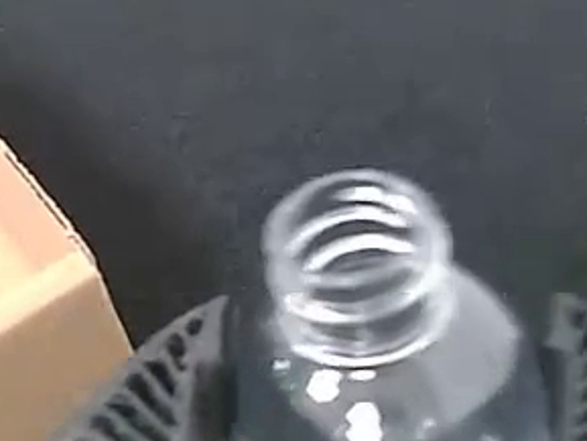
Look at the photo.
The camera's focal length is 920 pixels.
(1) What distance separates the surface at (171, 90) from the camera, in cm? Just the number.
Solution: 27.4
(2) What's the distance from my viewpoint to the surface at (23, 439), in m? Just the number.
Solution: 0.185
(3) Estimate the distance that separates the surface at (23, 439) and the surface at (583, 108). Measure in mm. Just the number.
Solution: 166
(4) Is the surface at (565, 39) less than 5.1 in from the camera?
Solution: No.
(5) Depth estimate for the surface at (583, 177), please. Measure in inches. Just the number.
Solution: 9.3
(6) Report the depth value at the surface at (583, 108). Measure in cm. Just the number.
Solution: 25.1
